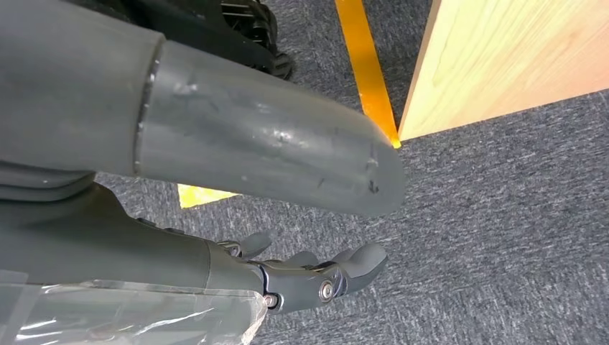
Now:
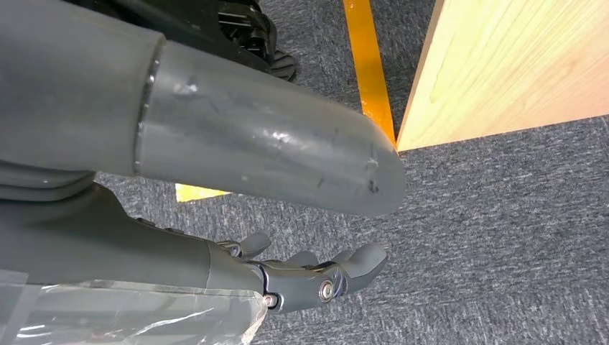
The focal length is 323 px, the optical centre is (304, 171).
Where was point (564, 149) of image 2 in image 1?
[565, 127]
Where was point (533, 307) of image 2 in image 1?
[547, 286]
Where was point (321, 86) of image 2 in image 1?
[318, 82]
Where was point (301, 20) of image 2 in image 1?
[294, 18]
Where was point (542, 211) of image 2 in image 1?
[548, 190]
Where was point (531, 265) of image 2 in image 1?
[542, 244]
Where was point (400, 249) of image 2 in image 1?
[410, 238]
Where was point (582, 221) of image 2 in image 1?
[588, 196]
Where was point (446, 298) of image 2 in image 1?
[460, 284]
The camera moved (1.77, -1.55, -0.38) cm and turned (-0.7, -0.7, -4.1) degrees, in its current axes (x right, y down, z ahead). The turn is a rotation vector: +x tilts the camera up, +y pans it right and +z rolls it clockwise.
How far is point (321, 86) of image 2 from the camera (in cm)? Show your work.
Same point in image 1: (318, 82)
Lens distortion: small
Corrected for the turn = (318, 82) rotated by (0.7, 0.7, 4.1) degrees = (329, 79)
Disparity in x = 329 - 321 = 8 px, too small to triangulate
Depth ≈ 77.6 cm
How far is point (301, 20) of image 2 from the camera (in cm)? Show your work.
Same point in image 1: (294, 18)
Lens distortion: small
Corrected for the turn = (294, 18) rotated by (0.7, 0.7, 4.1) degrees = (309, 13)
Disparity in x = 309 - 301 = 8 px, too small to triangulate
Depth ≈ 82.2 cm
